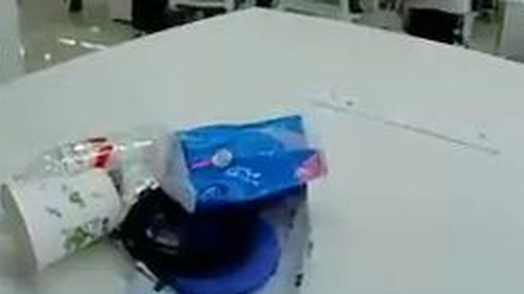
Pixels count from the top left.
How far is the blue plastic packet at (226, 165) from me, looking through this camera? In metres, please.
The camera is separated from the blue plastic packet at (226, 165) by 0.356 metres.
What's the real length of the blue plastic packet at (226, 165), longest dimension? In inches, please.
Measured end to end, the blue plastic packet at (226, 165) is approximately 5.2 inches.
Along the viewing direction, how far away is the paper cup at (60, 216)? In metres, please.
The paper cup at (60, 216) lies at roughly 0.294 metres from the camera.
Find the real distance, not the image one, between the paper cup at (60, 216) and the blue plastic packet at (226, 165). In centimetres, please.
The segment joining the paper cup at (60, 216) and the blue plastic packet at (226, 165) has a length of 13.5 centimetres.
